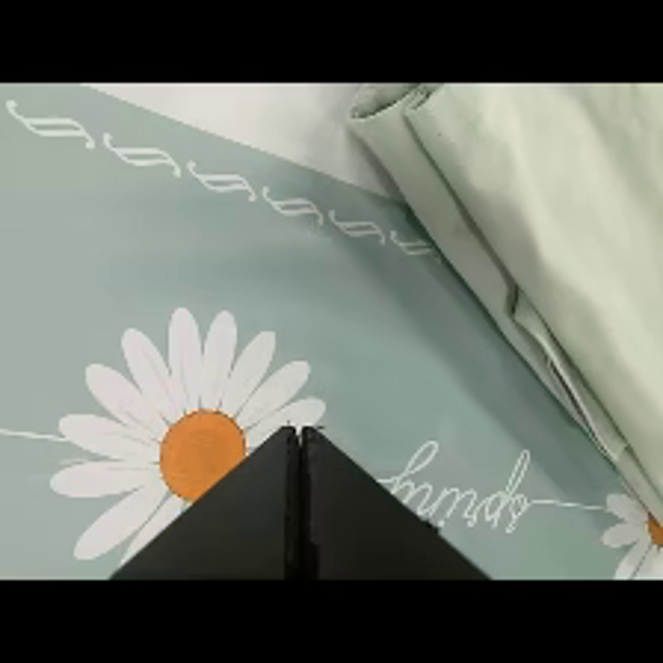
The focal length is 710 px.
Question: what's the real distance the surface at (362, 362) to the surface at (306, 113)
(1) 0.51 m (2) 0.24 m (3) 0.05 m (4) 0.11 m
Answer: 4

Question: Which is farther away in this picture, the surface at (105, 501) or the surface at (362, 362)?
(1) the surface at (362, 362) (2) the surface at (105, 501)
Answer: 1

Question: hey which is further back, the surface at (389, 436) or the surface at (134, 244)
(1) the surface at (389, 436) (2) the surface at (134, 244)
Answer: 1

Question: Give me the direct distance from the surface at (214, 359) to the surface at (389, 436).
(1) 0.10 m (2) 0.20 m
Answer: 1

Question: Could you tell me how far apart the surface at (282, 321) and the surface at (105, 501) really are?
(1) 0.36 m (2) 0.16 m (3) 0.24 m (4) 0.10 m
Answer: 4

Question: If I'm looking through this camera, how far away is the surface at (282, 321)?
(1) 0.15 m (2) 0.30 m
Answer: 2

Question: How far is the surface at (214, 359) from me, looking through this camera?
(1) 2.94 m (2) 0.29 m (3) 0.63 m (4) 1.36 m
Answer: 2

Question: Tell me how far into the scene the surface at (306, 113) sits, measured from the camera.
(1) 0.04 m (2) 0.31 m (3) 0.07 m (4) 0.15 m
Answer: 2

